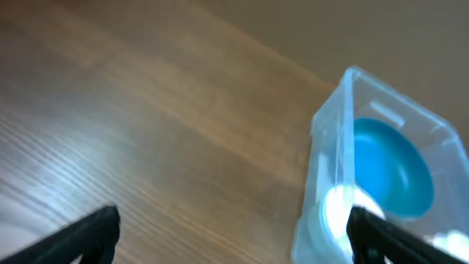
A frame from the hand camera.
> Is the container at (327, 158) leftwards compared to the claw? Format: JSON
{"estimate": false}
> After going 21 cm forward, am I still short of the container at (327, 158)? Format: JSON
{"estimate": true}
